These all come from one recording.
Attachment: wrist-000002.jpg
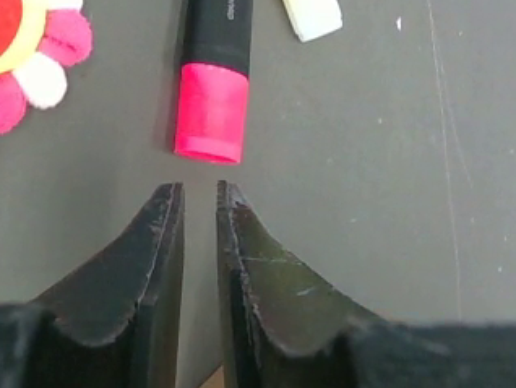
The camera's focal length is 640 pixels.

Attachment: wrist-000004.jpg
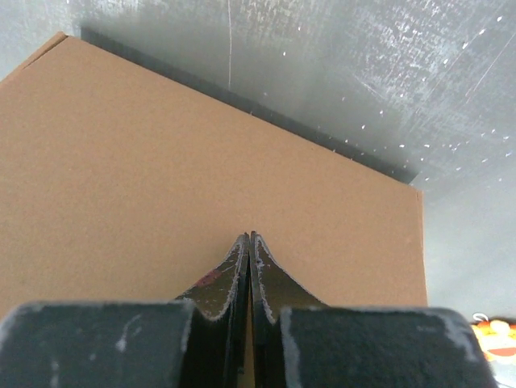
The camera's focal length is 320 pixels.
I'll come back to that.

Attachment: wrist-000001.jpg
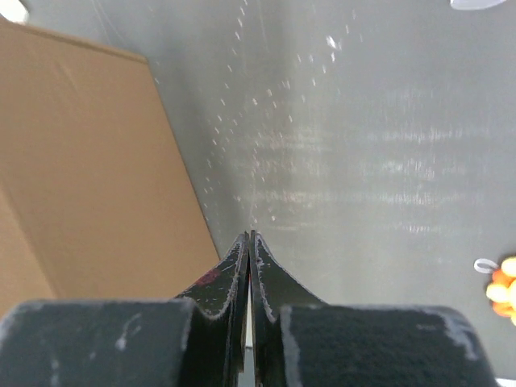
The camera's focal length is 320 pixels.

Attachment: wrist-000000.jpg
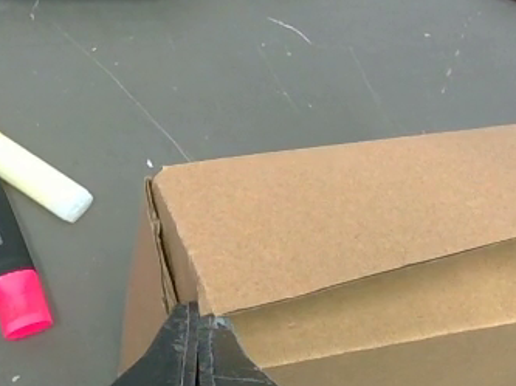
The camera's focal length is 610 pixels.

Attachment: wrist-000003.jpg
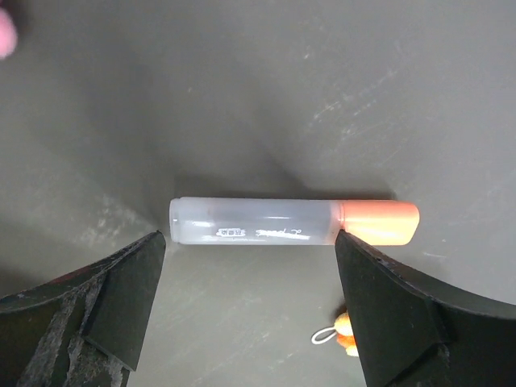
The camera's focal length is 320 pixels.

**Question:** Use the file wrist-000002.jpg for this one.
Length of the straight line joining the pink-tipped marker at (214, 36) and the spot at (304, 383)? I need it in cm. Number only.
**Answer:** 19.2

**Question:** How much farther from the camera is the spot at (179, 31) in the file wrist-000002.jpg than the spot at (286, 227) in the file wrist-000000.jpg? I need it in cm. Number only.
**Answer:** 7.8

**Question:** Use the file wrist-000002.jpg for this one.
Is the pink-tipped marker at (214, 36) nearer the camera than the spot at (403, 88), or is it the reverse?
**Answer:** pink-tipped marker at (214, 36)

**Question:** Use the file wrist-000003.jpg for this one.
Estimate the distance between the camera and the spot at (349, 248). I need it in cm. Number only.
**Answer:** 13.2

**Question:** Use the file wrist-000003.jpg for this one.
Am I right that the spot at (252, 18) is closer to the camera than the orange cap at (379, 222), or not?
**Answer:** Yes

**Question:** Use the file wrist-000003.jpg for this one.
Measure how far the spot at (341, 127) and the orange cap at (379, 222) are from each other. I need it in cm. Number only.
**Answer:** 4.9

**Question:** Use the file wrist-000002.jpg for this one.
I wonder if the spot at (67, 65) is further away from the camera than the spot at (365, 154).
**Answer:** No

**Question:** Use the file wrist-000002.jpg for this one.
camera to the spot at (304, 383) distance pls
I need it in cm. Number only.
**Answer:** 4.9

